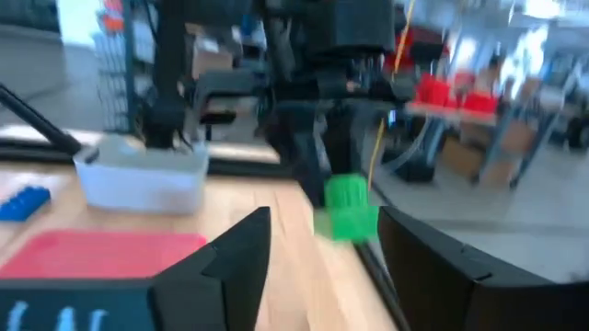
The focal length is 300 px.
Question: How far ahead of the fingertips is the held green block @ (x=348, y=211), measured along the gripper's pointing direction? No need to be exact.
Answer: Around 0.06 m

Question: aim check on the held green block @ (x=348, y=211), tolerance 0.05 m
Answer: Yes

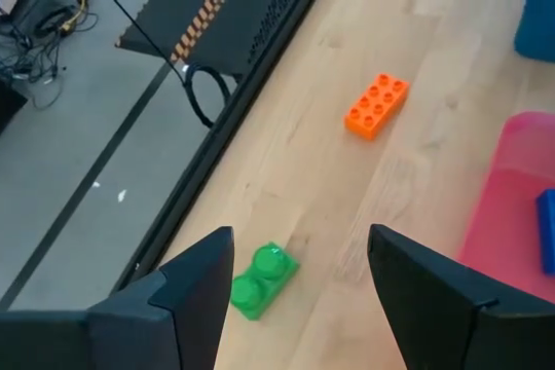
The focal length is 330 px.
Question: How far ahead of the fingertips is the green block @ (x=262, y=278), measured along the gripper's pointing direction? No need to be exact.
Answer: Around 0.14 m

